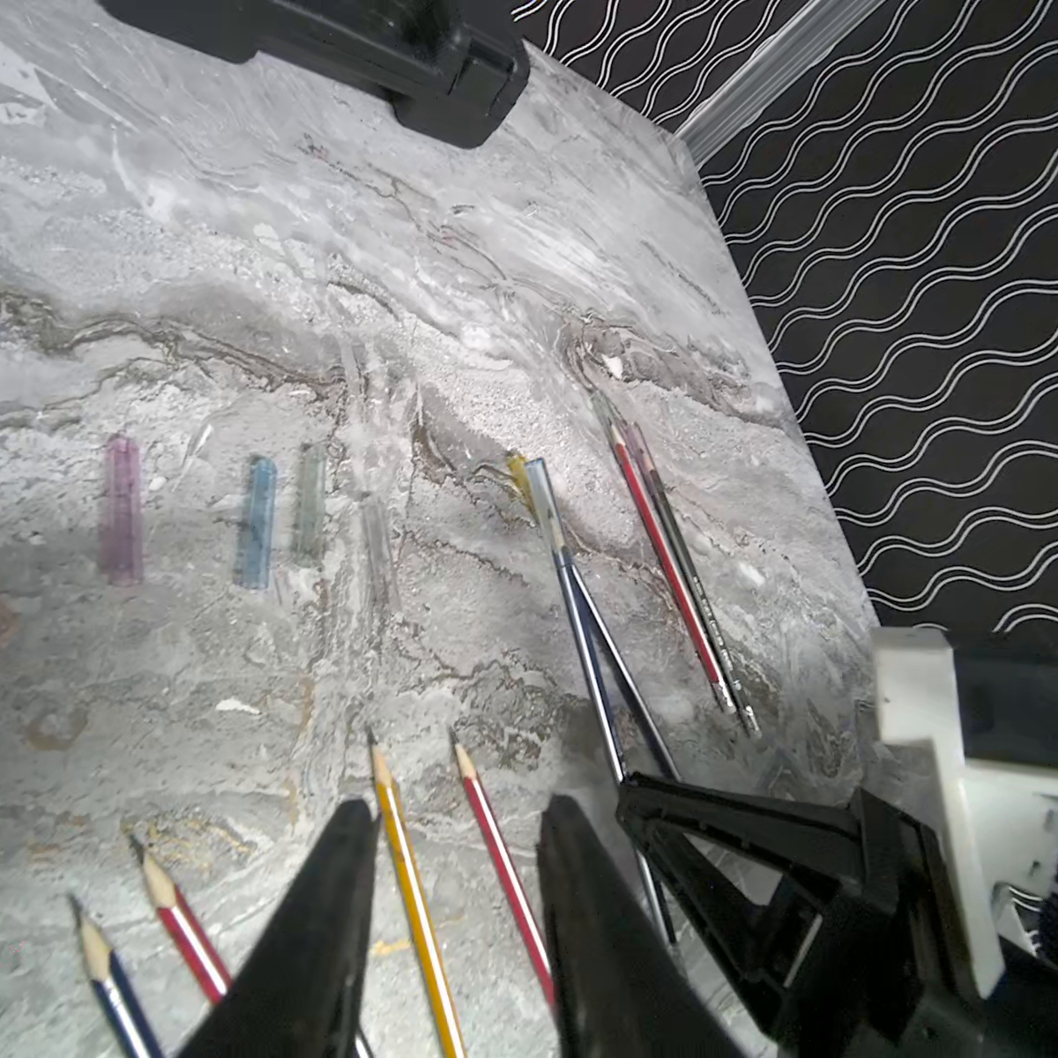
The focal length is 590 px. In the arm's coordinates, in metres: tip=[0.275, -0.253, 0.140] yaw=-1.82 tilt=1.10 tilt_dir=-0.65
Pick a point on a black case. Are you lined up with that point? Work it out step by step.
Black case: pixel (436, 56)
Going straight down, the gripper lands at: (218, 838)
Offset right in the picture ≈ 0.033 m
Offset up in the picture ≈ 0.357 m
Picture right, in the arm's axes = (cos(yaw), sin(yaw)) = (cos(-1.82), sin(-1.82)) = (-0.247, -0.969)
Picture up, in the arm's axes = (-sin(yaw), cos(yaw)) = (0.969, -0.247)
Move = offset right · picture right + offset up · picture up = 0.033 · (-0.247, -0.969) + 0.357 · (0.969, -0.247) = (0.338, -0.120) m
Goal = tip + move = (0.275, -0.253) + (0.338, -0.120) = (0.613, -0.373) m
Length of the move = √(0.338² + (-0.120)²) = 0.359 m
Lined up (within 0.02 m)? 0.359 ≥ 0.02, so no
